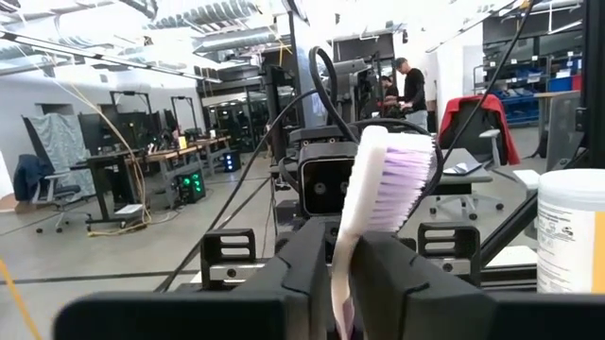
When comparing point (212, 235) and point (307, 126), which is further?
point (307, 126)

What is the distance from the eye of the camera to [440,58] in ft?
17.863

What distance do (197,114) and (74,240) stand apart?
294.8 centimetres

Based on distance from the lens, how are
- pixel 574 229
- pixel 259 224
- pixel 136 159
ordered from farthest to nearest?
pixel 136 159 → pixel 259 224 → pixel 574 229

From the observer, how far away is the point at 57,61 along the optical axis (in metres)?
4.812

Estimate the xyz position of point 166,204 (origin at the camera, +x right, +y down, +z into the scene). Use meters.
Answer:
(-2.021, 0.462, 4.465)

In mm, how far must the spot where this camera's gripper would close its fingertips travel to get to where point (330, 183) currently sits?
108

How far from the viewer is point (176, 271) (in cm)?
247.2

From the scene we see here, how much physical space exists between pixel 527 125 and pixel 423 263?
686.3 cm

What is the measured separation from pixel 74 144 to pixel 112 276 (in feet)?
11.386

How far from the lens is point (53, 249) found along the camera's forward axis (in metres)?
3.458

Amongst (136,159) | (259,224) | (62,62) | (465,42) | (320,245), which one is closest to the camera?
(320,245)

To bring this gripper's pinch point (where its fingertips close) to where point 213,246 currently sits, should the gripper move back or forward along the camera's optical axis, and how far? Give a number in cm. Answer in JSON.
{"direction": "forward", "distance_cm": 9.9}

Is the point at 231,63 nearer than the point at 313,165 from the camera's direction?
No

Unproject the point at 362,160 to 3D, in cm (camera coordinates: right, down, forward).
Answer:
(1.6, -0.4, 8.4)

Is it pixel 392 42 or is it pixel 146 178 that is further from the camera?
pixel 392 42

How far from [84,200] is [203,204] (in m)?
1.929

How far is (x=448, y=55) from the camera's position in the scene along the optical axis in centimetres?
541.8

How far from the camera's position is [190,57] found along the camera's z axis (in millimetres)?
5551

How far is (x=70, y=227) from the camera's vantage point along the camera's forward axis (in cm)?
421.5

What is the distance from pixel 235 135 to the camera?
606.4 cm

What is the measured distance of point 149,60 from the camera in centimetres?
520.9

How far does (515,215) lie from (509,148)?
3168 millimetres

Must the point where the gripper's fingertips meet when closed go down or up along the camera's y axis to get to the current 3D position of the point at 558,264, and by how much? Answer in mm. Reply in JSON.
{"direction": "down", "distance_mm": 103}

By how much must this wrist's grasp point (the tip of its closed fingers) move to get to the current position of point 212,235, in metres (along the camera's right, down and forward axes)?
(-0.074, 0.024, 0.100)

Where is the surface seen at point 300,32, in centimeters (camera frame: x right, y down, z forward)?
(-1.7, -49.3, 107.0)
